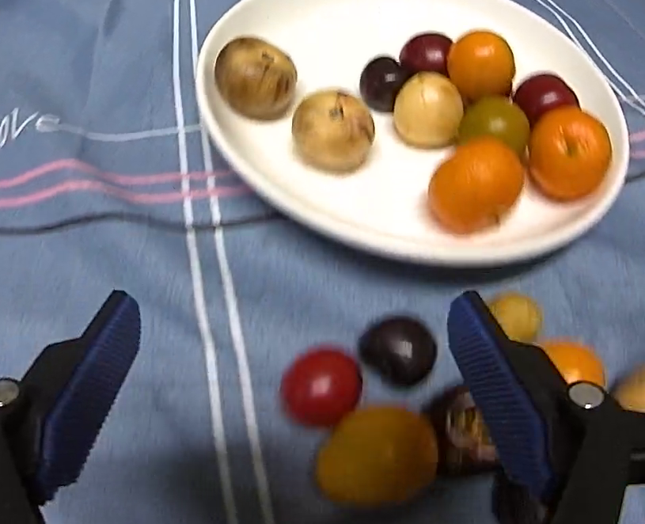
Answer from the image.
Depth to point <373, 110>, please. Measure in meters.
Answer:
Maybe 0.269 meters.
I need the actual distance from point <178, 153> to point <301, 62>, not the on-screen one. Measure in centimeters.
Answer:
Approximately 10.0 centimeters.
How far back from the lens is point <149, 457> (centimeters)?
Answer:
About 17.2 centimeters from the camera.
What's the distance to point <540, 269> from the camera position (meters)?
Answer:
Approximately 0.223 meters.
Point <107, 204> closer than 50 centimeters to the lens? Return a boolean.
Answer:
true
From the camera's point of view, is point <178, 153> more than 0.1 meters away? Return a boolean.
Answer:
true
